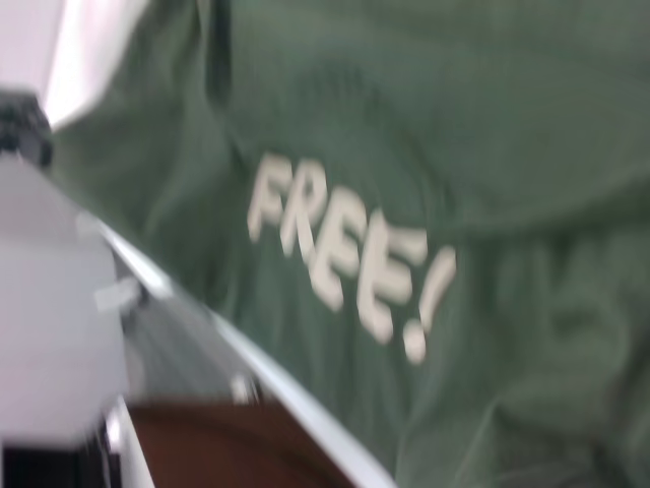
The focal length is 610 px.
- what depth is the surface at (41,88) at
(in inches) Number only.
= 31.1
